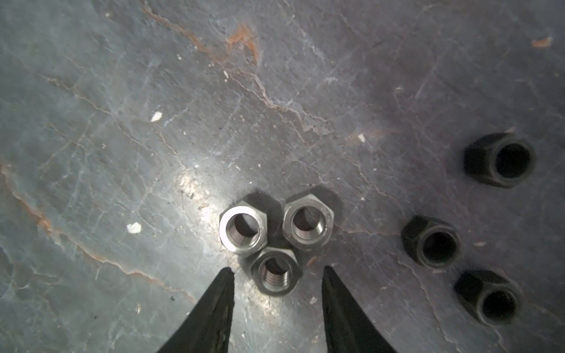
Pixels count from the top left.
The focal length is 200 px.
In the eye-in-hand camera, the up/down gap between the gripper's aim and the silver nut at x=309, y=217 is 0.8 inches up.
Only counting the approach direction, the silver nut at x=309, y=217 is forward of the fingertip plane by 0.9 inches.
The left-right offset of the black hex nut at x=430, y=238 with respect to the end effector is 3.0 inches right.
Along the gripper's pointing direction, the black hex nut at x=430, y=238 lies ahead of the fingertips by 0.5 inches.
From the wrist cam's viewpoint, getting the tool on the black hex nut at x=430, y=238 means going up.
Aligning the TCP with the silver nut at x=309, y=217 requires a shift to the right.
